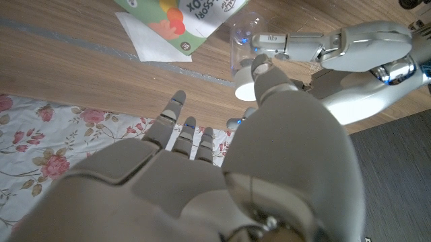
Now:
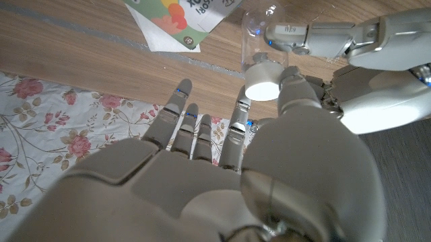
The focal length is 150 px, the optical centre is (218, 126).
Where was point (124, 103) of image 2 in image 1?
[108, 118]
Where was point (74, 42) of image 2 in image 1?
[54, 52]
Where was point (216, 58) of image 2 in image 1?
[207, 68]
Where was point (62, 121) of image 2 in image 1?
[35, 140]
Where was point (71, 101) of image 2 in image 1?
[46, 117]
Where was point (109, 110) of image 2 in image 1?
[91, 125]
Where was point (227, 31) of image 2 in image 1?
[219, 41]
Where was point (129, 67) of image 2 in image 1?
[116, 78]
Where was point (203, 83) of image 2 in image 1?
[194, 92]
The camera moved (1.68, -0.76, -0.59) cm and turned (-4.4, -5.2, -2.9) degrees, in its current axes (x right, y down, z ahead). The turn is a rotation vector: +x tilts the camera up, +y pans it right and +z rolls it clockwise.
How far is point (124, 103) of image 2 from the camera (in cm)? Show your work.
Same point in image 1: (108, 118)
Lens distortion: small
Corrected for the turn = (108, 118) rotated by (4.4, 5.2, 2.9) degrees = (128, 102)
Parallax in x = 128 - 124 = 4 px, too small to triangulate
Depth by eye: about 52.1 cm
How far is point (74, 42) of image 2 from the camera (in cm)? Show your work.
Same point in image 1: (54, 52)
Lens distortion: small, but non-square pixels can throw off triangulation
Depth by eye: about 30.8 cm
